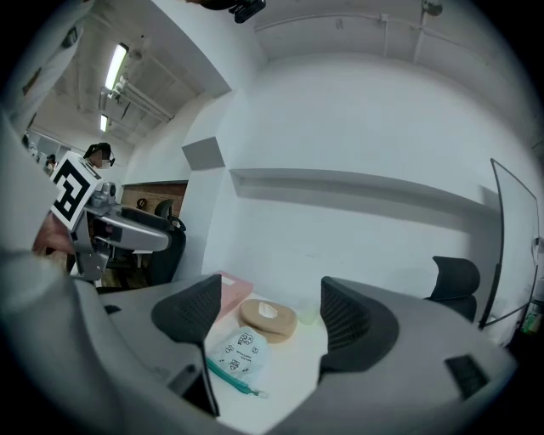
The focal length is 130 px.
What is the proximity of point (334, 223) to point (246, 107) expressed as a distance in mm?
1057

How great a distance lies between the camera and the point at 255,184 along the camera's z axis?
2.877 feet

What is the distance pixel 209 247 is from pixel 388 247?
1021 mm

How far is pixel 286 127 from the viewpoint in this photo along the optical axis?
0.693 metres

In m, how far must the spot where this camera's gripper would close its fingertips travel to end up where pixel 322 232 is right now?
0.632

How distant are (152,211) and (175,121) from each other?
159.2 centimetres

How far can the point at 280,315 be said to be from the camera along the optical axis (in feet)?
1.301

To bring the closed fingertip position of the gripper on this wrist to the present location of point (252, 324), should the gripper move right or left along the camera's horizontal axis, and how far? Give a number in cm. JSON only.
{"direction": "left", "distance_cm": 5.0}

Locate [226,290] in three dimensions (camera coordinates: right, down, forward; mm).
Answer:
(-207, 351, 528)

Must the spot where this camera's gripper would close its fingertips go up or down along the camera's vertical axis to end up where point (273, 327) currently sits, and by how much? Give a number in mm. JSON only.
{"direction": "down", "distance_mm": 305}

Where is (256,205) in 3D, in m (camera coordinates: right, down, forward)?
(-0.098, -0.064, 0.845)

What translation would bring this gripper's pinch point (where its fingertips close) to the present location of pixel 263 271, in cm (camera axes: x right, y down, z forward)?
(-4.2, 29.6, 64.1)

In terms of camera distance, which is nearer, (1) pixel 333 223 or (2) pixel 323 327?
(2) pixel 323 327

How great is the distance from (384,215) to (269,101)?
1098 mm

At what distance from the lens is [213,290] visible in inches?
2.94

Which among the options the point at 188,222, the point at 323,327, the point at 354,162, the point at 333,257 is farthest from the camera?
the point at 188,222

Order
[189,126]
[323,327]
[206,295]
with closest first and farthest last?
1. [206,295]
2. [323,327]
3. [189,126]

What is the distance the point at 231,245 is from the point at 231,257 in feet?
0.254

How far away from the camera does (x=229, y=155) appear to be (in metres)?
0.781

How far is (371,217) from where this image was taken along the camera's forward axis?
1.909ft

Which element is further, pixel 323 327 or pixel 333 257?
pixel 333 257

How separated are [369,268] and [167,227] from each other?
32.40 inches

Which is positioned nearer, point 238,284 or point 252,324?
point 252,324

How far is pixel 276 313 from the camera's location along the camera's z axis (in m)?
0.402

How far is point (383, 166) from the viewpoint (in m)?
0.464

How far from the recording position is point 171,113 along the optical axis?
170.7 cm

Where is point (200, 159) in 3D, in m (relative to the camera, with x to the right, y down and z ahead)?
(-0.512, -0.401, 0.815)
